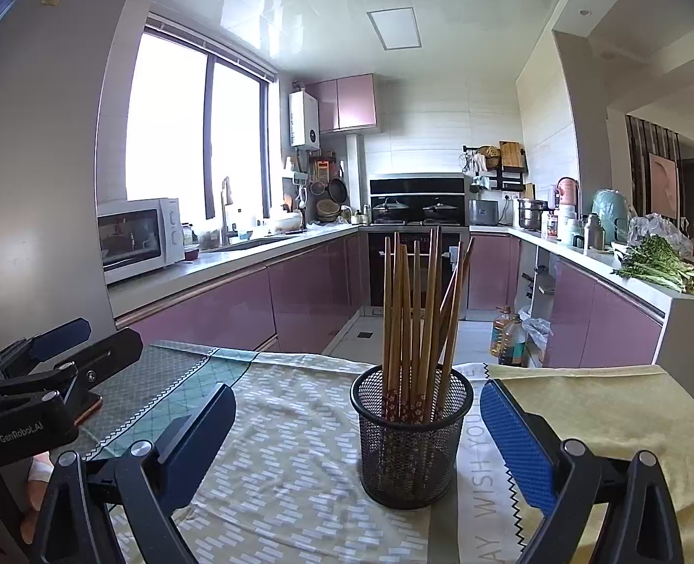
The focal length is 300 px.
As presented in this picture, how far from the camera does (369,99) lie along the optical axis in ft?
8.034

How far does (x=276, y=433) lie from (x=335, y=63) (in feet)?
9.207

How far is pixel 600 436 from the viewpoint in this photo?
0.663ft

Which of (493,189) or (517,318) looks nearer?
(517,318)

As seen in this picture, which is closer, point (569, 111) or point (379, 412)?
point (379, 412)

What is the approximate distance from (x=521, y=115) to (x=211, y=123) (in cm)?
269.9

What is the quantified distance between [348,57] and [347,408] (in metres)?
2.670

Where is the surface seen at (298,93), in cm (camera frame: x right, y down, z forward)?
(-43.6, -167.6, 229.5)

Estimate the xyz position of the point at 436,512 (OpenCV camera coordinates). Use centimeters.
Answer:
(7.0, 17.9, 17.9)

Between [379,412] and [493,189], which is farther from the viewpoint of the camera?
[493,189]

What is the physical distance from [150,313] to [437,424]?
2.462 ft

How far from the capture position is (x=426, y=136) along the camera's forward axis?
2621 millimetres

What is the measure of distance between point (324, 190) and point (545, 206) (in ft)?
6.516

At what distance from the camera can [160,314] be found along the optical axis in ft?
2.277

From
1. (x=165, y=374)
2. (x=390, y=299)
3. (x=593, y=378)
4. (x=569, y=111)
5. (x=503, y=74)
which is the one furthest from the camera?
(x=503, y=74)

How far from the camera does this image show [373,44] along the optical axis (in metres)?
1.820

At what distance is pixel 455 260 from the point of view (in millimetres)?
2286

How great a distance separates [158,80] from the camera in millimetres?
1170

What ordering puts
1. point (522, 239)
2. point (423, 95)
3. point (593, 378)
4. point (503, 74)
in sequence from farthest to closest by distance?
point (423, 95) > point (503, 74) > point (522, 239) > point (593, 378)

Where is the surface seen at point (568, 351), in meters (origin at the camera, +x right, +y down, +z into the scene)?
(0.902, 0.267, 0.970)

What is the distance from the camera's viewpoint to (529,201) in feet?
5.859

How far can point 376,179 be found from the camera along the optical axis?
2.773 meters

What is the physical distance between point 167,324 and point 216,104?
5.738ft
